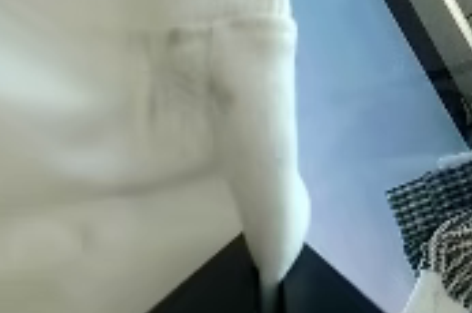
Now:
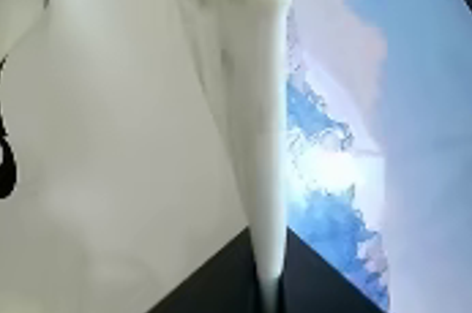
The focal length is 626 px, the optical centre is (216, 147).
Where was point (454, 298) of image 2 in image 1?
[342, 248]
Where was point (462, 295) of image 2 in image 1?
[350, 246]
